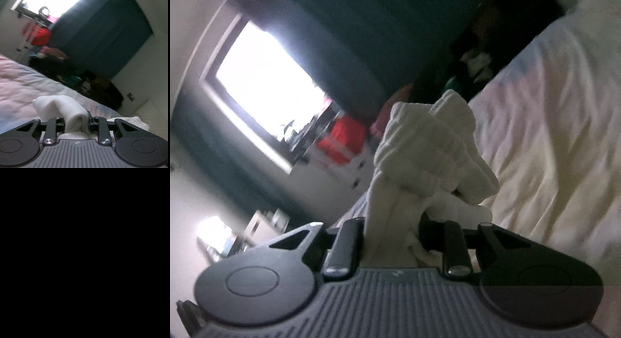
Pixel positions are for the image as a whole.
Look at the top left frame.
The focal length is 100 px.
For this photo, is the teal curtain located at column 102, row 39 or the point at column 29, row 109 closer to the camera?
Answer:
the point at column 29, row 109
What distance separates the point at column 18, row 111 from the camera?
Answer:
roughly 0.3 m
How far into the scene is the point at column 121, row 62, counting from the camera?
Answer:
roughly 2.0 m
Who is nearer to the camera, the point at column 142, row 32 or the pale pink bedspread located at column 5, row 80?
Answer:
the pale pink bedspread located at column 5, row 80
